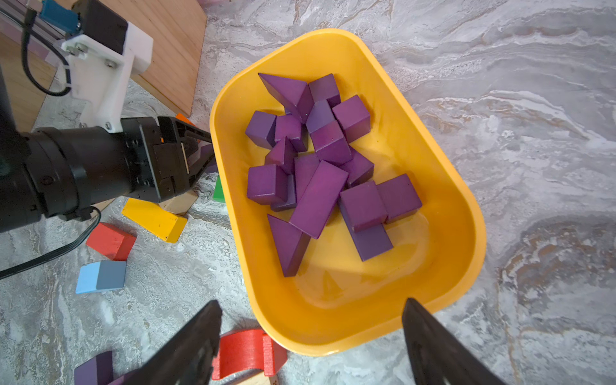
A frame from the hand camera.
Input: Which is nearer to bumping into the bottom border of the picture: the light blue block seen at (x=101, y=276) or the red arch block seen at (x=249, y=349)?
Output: The red arch block
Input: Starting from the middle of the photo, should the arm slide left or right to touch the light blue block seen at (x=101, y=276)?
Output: Left
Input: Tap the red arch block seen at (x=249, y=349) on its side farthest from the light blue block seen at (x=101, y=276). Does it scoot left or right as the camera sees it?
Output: Left
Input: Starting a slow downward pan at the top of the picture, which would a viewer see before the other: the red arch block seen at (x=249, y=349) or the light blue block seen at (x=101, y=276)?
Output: The light blue block
